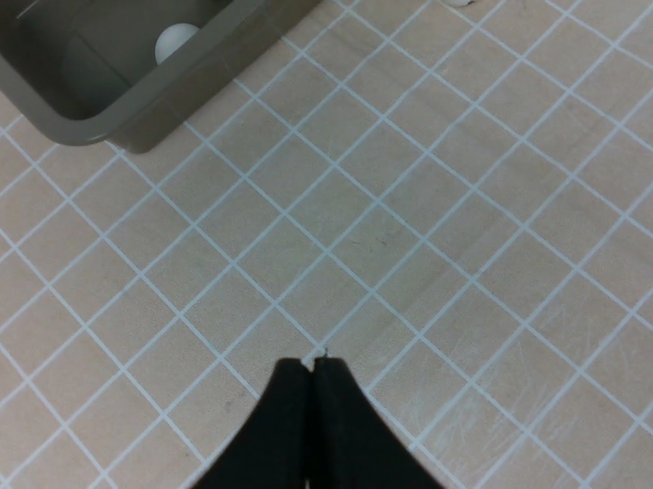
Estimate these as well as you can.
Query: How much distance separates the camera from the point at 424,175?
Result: about 0.409 m
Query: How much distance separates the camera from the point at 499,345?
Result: about 0.372 m
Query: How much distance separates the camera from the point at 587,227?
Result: about 0.392 m
